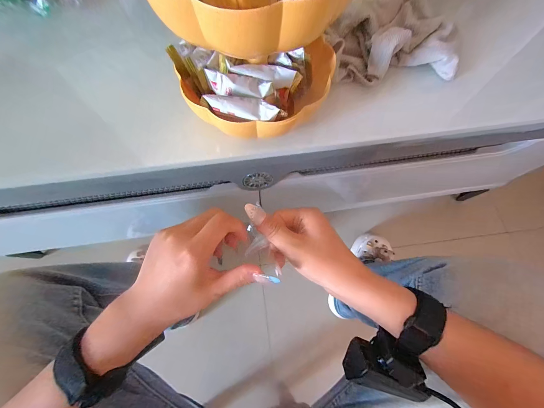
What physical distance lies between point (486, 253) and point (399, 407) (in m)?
0.809

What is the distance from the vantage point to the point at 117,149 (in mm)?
1382

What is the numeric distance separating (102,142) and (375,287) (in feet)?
5.043

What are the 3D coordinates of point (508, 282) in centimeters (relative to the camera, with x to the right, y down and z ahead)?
(24.8, 8.3, 25.3)

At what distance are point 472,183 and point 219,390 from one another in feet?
2.804

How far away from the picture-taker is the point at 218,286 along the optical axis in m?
0.214

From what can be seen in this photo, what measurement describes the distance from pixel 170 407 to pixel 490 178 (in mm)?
815

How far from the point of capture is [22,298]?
257mm

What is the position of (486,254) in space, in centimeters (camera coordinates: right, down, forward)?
(72.7, 17.0, 81.5)

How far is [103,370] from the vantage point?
19.2 cm

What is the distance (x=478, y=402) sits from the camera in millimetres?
212

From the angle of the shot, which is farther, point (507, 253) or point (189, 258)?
point (507, 253)

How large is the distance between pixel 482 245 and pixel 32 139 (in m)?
1.760

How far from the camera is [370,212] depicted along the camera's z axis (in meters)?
0.890

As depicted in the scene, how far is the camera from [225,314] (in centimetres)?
68.5

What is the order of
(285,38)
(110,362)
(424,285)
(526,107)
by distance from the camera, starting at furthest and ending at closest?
(526,107)
(424,285)
(110,362)
(285,38)

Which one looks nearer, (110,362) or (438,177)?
(110,362)

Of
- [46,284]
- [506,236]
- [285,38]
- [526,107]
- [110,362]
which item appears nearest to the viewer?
[285,38]

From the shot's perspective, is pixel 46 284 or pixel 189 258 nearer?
pixel 189 258

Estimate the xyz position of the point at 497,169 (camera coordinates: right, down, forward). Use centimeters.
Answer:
(55.5, -8.5, 59.4)

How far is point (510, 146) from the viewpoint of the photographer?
430 mm

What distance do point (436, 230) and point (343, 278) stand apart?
81.0 centimetres

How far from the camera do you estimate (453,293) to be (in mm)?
286
